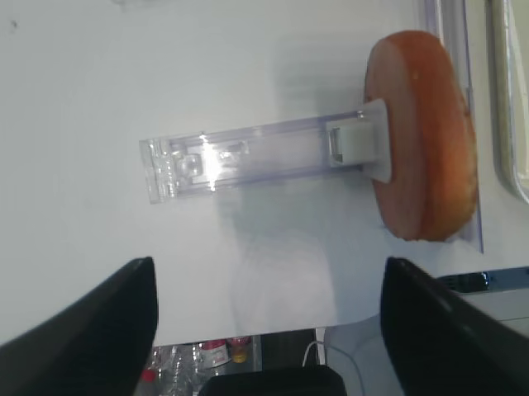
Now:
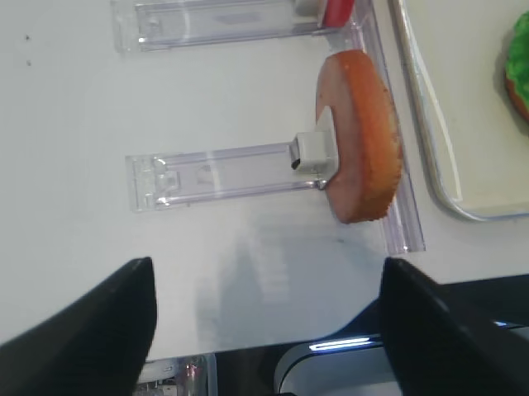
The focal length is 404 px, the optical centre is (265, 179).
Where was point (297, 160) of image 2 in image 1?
[339, 155]
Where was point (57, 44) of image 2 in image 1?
out of view
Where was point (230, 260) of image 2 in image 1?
[262, 251]
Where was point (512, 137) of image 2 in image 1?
out of view
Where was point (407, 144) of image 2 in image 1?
[477, 113]
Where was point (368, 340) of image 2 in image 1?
hidden
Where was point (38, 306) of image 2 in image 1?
[71, 297]
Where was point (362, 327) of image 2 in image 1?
hidden
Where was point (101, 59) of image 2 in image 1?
[95, 15]
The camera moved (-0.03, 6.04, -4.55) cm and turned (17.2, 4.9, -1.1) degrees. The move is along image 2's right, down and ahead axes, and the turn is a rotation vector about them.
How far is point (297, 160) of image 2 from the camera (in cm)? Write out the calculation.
Match in image 1: (339, 155)
Lens distortion: small
Without the rotation = (339, 155) rotated by (-17.2, -4.9, 1.1) degrees = (304, 279)
Shift in y = 279 - 160 = 119 px
Pixels from centre = 279 - 179 = 100 px
Depth = (focal length * move down - pixels from centre * move ahead) / shift = (404 * 6.04 - 100 * (-4.55)) / 119 = (2440.16 - (-455)) / 119 = 2895.16 / 119 = 24.3 cm
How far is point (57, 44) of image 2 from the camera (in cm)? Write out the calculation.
Match in image 1: out of view, so can't triangulate
Estimated depth ≈ 28.6 cm
